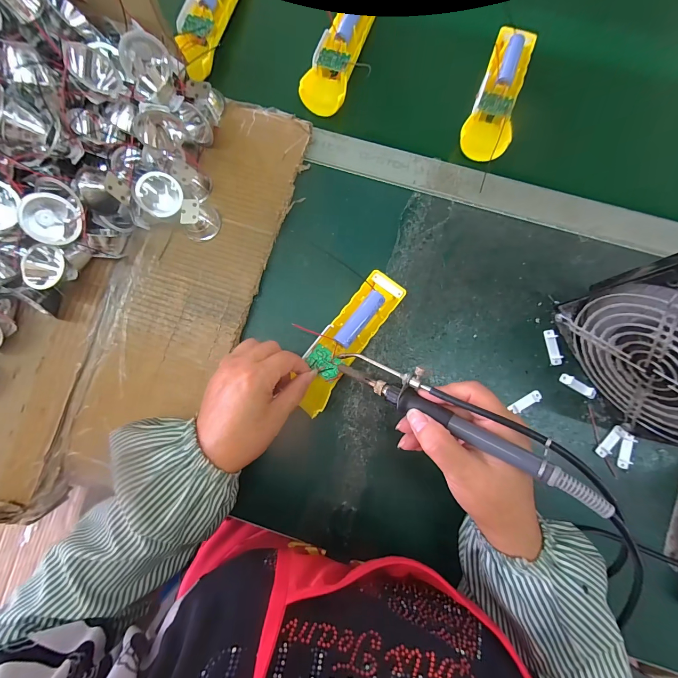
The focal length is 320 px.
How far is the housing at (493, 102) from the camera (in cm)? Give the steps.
Opposite edges: (521, 29), (477, 161)
Physical span parallel to the image plane ≈ 15.6 cm
Span in the image = √((521 − 477)² + (161 − 29)²) = 139 px
Distance from the camera = focal length × physical span / span in the image = 320 × 15.6 / 139 = 35.9 cm
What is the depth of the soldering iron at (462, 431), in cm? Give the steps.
Opposite edges: (336, 357), (618, 508)
Physical span parallel to the image plane ≈ 23.4 cm
Span in the image = √((618 − 336)² + (508 − 357)²) = 320 px
Distance from the camera = focal length × physical span / span in the image = 320 × 23.4 / 320 = 23.4 cm
